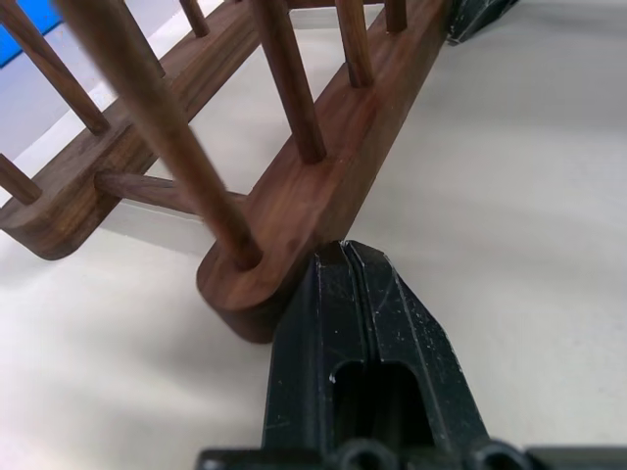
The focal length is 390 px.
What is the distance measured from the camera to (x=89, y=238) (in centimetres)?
15.8

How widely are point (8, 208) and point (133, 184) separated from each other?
1.93 inches

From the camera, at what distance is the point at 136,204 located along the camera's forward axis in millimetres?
165

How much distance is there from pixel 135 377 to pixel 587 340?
0.114m

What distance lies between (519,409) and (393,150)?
9.2 cm

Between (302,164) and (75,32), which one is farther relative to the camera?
(302,164)

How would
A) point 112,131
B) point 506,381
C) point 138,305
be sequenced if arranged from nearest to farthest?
point 506,381 < point 138,305 < point 112,131

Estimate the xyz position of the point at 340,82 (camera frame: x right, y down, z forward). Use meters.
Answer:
(0.010, -0.054, 0.133)

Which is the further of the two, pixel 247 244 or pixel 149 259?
pixel 149 259

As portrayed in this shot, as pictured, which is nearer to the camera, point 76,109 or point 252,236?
point 252,236

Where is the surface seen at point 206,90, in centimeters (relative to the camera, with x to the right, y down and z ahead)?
(-5.3, -7.3, 19.1)

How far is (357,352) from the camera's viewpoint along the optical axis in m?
0.060

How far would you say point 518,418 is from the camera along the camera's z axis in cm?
8.1

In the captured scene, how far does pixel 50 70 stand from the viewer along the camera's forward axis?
0.507ft

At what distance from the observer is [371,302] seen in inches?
2.73

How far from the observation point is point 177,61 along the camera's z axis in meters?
0.186

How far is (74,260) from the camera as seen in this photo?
15.2 centimetres

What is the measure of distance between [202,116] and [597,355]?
17.9 cm

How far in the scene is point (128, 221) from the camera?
0.159 metres

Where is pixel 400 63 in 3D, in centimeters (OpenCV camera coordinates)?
(3.1, -6.2, 13.7)

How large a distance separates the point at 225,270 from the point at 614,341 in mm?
91

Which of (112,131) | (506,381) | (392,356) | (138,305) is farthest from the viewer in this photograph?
(112,131)

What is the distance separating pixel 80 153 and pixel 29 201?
0.098 ft
